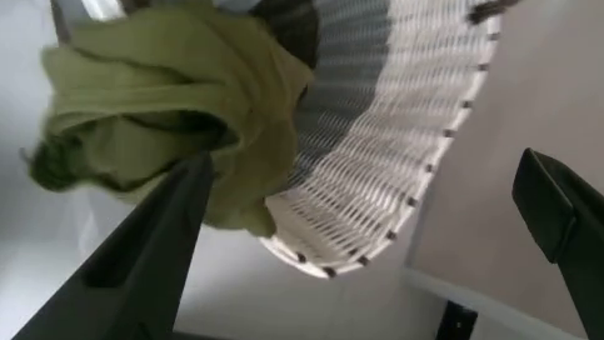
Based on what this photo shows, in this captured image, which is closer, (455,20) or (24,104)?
(455,20)

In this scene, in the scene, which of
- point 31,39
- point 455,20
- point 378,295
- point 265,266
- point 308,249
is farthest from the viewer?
point 378,295

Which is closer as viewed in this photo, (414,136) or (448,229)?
(414,136)

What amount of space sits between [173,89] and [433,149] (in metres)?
0.234

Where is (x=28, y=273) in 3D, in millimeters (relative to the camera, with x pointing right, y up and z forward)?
(-398, -151, 616)

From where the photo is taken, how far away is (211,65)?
0.188 metres

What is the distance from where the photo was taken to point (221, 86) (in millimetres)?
189

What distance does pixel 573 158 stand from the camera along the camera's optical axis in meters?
0.734

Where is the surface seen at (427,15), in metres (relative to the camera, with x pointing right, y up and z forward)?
(0.130, 0.160, 0.409)

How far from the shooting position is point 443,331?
1025 millimetres

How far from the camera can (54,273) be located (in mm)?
631

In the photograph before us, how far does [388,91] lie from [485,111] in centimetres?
57.5

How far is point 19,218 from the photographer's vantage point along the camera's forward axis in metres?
0.601

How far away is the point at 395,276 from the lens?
97.4 cm

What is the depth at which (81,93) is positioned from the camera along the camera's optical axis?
0.668 ft

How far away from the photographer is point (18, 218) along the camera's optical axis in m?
0.600

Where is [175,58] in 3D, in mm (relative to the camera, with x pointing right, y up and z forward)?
(-56, 50, 186)

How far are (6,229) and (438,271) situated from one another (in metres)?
0.801

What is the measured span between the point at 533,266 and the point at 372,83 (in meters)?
0.535

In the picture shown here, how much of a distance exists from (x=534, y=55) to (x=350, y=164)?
690 millimetres

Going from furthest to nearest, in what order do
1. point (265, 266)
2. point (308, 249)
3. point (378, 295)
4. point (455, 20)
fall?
1. point (378, 295)
2. point (265, 266)
3. point (455, 20)
4. point (308, 249)

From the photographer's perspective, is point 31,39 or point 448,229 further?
point 448,229

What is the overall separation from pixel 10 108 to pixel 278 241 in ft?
1.603
